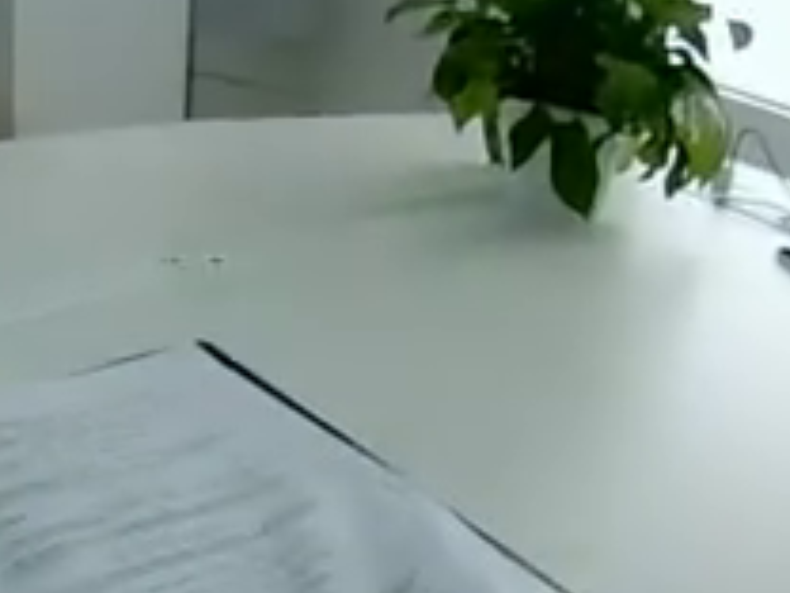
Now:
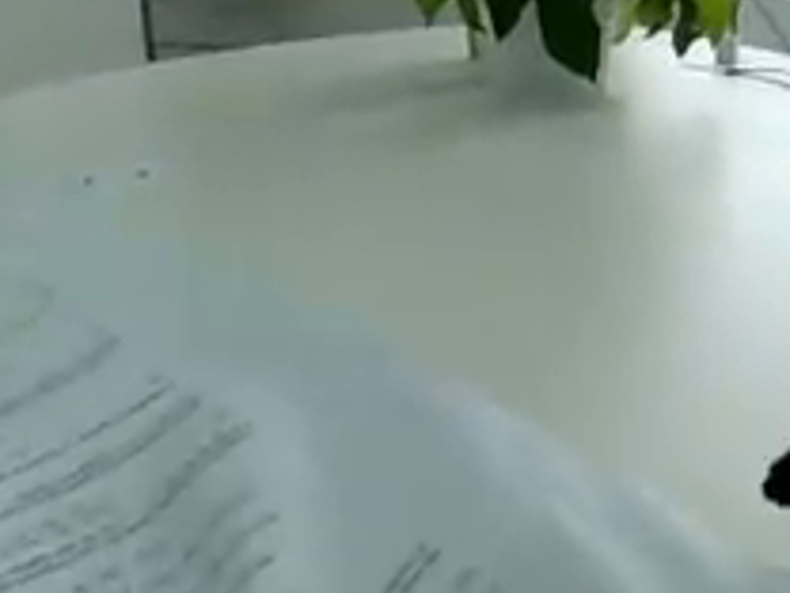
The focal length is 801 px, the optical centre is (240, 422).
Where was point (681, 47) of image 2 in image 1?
[671, 190]
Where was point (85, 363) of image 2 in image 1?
[200, 430]
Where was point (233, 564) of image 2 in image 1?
[306, 574]
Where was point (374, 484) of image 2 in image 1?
[381, 535]
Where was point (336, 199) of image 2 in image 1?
[366, 314]
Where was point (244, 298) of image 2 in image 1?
[302, 395]
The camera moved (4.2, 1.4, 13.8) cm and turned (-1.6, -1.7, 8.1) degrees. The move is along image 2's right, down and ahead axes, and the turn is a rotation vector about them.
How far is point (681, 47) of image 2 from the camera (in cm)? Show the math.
Same point in image 1: (671, 190)
Lens distortion: too large to triangulate
Depth ≈ 66.9 cm
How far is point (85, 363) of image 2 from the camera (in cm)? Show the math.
Same point in image 1: (200, 430)
Lens distortion: small
Corrected for the turn = (200, 430) rotated by (1.6, 1.7, -8.1) degrees = (224, 412)
Disparity in x = 224 − 85 = 139 px
Pixels from centre = 224 − 240 = -16 px
Depth = (focal length × move right − pixels from centre × move ahead) ÷ disparity = (801 × 4.2 − (-16) × 13.8) ÷ 139 = (3364.2 − (-220.8)) ÷ 139 = 3585 ÷ 139 = 25.8 cm
